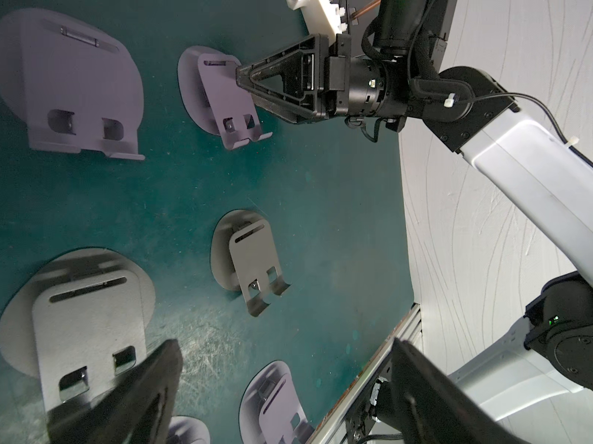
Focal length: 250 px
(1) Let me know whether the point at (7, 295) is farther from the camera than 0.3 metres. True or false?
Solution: false
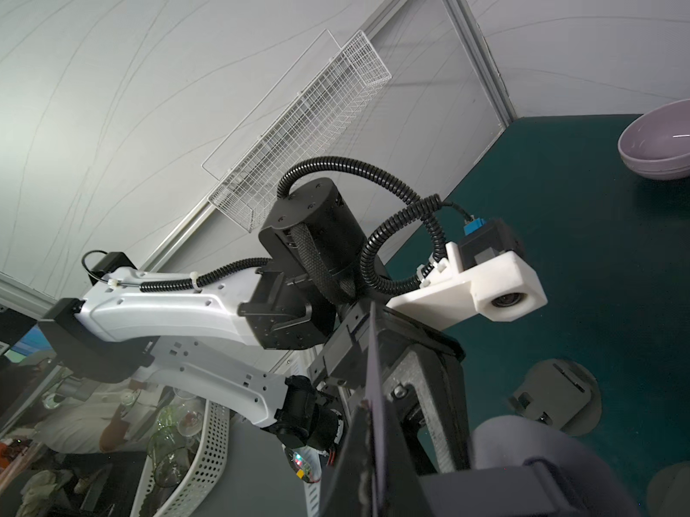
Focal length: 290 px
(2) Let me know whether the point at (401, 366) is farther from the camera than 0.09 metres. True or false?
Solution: true
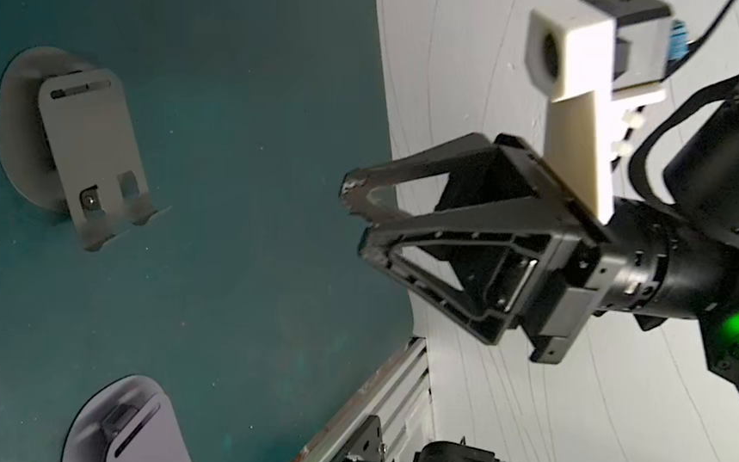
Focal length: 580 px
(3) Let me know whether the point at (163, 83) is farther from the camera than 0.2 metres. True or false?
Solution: true
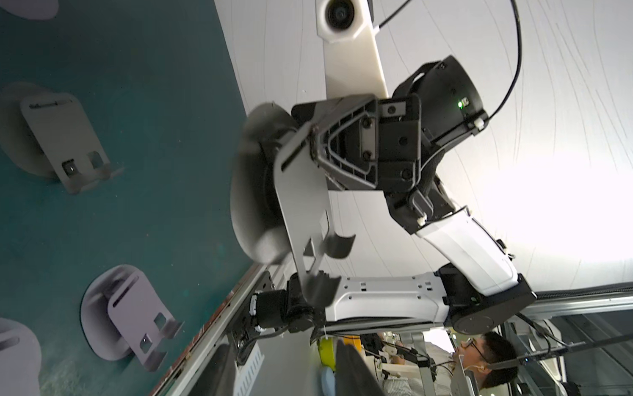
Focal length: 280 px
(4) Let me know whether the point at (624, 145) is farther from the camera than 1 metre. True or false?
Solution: false
